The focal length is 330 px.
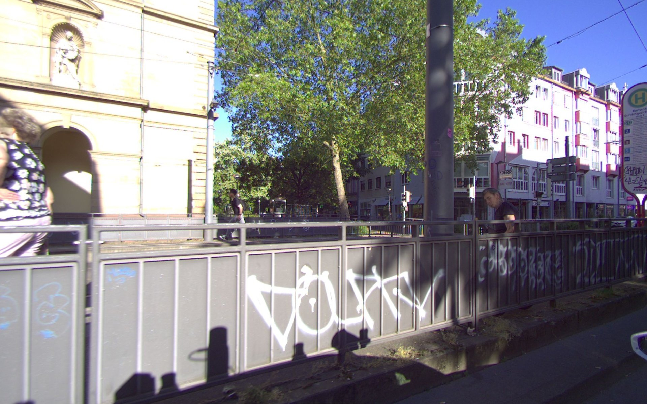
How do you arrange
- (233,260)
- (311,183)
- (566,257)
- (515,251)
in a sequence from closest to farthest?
(515,251) < (566,257) < (233,260) < (311,183)

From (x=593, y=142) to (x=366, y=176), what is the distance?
29639mm

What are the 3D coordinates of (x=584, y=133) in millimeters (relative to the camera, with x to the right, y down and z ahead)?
(31400, -8262, 40341)

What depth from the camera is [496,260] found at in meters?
3.18

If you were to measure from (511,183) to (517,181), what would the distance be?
0.85 meters

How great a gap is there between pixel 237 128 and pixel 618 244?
23.8 metres

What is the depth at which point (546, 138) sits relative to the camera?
36.7 m

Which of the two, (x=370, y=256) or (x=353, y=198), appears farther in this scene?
(x=353, y=198)

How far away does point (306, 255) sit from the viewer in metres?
9.68

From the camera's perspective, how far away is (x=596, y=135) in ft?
142

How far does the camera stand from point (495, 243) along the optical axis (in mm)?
3223

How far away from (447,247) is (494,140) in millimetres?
27013

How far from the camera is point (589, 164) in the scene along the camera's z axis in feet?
139

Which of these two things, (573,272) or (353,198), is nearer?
(573,272)

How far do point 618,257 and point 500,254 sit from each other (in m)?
2.87

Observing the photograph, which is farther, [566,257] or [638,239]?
[638,239]

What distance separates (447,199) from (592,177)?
52.4 m

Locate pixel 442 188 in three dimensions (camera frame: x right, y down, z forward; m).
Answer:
(1.05, -0.14, 3.00)

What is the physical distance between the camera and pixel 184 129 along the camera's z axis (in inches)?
676

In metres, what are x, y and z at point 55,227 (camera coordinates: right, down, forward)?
(-1.14, 0.09, 1.40)

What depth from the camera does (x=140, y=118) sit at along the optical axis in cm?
1609

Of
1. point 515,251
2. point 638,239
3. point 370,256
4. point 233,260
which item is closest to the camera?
point 515,251

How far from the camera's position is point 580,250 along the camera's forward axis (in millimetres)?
4124
